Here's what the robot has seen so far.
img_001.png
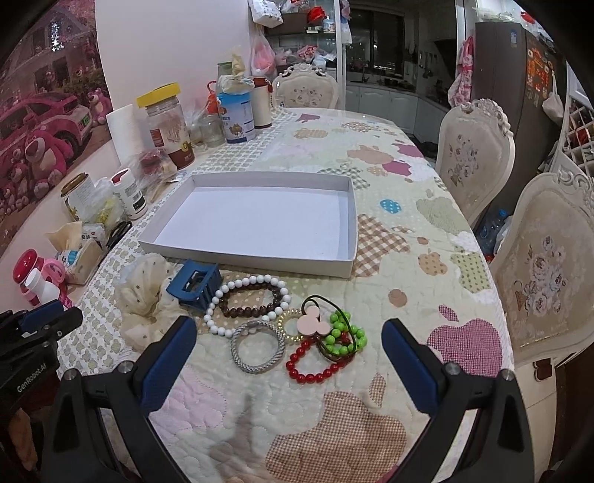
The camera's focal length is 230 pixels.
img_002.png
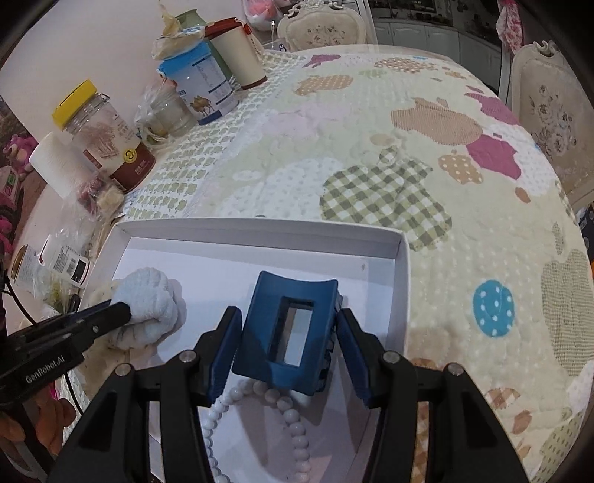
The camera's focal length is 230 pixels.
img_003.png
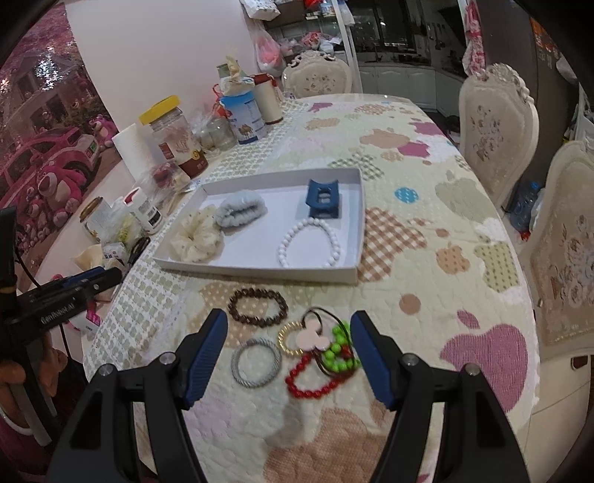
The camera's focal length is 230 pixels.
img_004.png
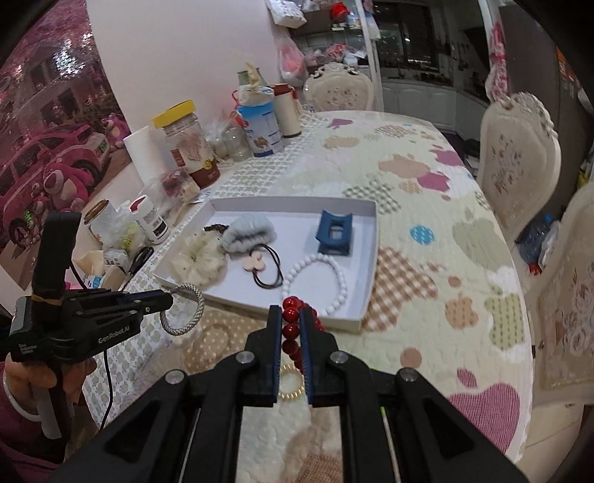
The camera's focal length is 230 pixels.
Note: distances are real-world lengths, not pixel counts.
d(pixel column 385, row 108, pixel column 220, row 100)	2.766 meters
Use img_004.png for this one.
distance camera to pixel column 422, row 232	0.310 meters
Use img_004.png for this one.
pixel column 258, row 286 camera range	0.312 meters
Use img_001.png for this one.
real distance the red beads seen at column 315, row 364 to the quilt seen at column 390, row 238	0.220 meters
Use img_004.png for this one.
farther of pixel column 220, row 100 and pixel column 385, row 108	pixel column 385, row 108
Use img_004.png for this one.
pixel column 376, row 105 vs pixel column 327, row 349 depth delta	1.224 meters
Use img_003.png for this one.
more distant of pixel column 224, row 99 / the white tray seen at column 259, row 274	pixel column 224, row 99
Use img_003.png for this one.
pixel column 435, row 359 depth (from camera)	0.175 meters
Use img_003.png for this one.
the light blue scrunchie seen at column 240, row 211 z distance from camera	0.365 meters
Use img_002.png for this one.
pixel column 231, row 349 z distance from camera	0.092 meters
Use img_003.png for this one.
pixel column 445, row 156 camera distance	0.369 meters
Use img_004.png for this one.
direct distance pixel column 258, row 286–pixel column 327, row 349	0.234 meters
